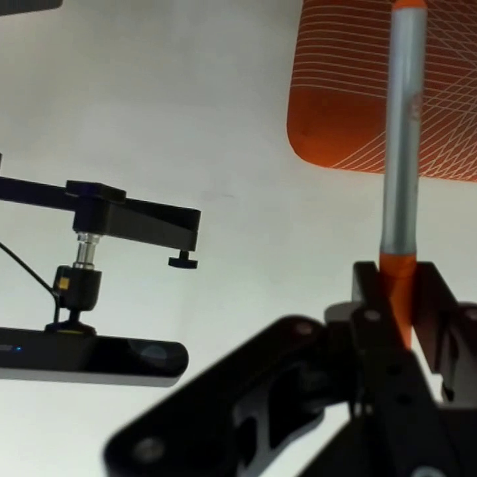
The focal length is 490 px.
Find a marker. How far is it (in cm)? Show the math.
Position in the image: (408, 27)
Opposite edges: (385, 172), (418, 174)
Size in the image = sqrt((418 - 385)**2 + (174 - 172)**2) = 33 px
Real size ~ 1.1 cm
Depth = focal length * real size / size in the image = 490 * 1.1 / 33 = 16.3 cm
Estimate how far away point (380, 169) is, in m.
0.894
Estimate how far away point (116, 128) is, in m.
1.057
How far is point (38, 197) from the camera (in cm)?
54.4
